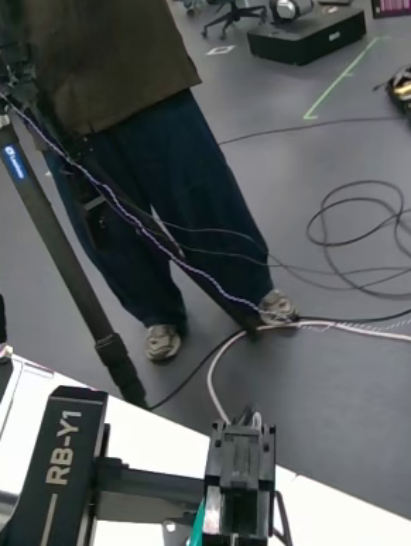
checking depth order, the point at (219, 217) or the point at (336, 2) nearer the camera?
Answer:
point at (219, 217)
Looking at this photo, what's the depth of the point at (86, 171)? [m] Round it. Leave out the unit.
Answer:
0.9
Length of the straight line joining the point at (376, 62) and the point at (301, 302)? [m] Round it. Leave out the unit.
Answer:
2.1
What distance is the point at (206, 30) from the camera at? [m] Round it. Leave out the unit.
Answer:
4.6
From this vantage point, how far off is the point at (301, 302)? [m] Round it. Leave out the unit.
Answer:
1.7
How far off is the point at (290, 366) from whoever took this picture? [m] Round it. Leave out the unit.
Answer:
1.5
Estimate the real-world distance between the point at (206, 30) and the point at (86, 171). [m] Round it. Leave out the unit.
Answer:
4.2
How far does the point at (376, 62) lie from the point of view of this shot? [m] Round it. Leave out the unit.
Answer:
3.2
